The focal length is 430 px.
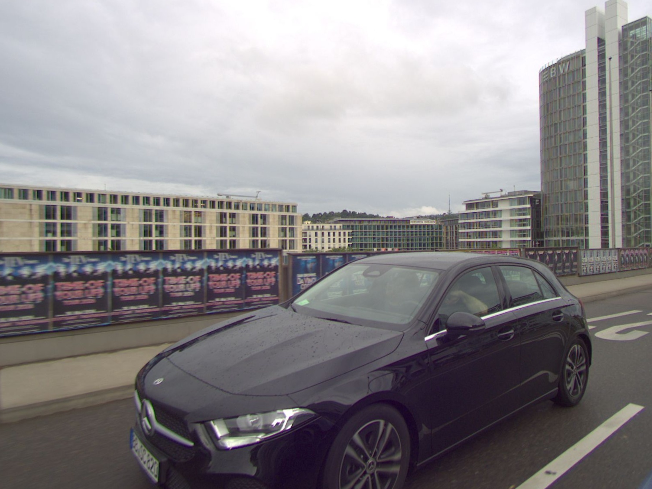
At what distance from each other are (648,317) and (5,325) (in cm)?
1075

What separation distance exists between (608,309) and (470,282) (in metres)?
8.18

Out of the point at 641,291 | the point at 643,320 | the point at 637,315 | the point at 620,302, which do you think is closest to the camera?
the point at 643,320

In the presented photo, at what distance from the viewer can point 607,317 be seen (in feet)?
28.4

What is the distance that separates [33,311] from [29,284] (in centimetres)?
30

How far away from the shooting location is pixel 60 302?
5103mm

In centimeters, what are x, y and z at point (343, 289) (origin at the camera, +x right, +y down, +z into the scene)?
(17, 40, 404)

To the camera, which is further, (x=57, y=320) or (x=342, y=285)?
(x=57, y=320)

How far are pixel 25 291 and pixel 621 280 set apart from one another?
17523 mm

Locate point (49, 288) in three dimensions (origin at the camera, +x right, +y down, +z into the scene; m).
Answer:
(-3.18, 0.49, 5.05)

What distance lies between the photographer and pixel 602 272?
15.7m

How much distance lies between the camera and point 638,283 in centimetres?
1419

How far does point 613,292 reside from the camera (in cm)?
1238

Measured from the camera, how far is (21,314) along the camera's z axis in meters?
4.87

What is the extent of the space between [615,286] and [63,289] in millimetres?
14621

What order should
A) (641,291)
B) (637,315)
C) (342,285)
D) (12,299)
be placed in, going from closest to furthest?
1. (342,285)
2. (12,299)
3. (637,315)
4. (641,291)

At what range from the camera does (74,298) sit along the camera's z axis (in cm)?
522

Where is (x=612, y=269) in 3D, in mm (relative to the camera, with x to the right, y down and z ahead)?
(10927, 914, 16119)

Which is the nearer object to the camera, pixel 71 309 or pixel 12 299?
pixel 12 299

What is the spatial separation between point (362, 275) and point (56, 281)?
3.60 meters

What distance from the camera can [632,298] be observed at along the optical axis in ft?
37.6

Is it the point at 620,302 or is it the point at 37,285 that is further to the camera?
the point at 620,302

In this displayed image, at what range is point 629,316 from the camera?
8.75 m
